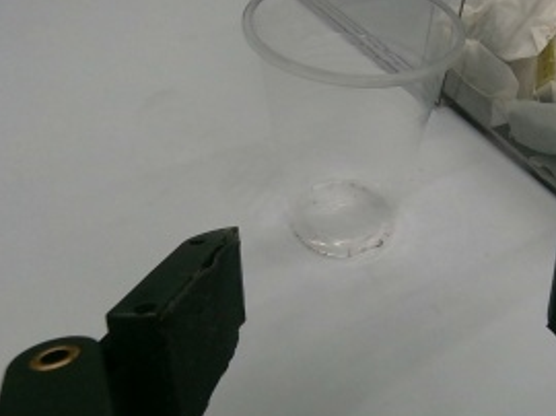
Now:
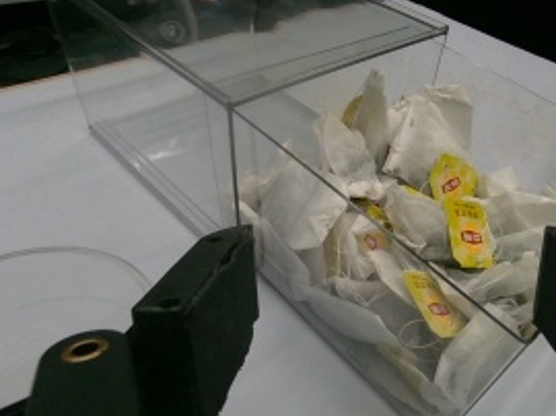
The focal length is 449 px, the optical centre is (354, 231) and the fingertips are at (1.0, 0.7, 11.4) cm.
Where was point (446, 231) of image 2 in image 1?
out of view
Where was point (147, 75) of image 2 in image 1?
out of view
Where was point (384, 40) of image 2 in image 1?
out of view
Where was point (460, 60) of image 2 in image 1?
out of view
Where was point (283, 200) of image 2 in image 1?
[497, 23]
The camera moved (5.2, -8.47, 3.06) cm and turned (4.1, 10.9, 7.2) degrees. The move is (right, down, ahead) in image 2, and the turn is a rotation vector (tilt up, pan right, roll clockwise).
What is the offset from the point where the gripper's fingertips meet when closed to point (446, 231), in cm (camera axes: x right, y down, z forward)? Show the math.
Same point in image 1: out of view, so can't triangulate
Depth by eye ≈ 19.9 cm
Right of the camera = (x - centre x) × depth / focal length = (446 - 354) × 19.9 / 449 = 4.1 cm
Down from the camera = (y - centre y) × depth / focal length = (231 - 231) × 19.9 / 449 = 0.0 cm
Offset = (right, down, depth) - fingertips = (4.1, 0.0, 19.9) - (1.0, 0.7, 11.4) = (3.1, -0.7, 8.5) cm
Between the fingers? no
